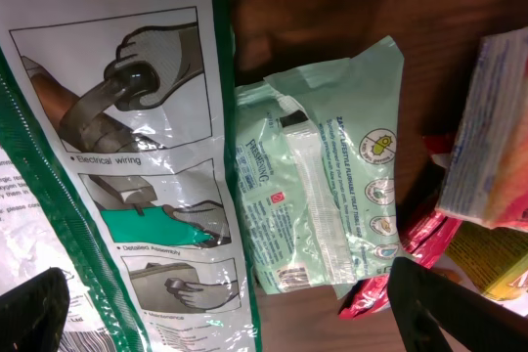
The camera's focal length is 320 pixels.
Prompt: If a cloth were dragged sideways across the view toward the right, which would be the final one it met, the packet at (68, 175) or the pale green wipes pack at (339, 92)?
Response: the pale green wipes pack

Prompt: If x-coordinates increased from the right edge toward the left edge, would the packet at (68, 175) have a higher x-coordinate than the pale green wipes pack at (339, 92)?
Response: yes

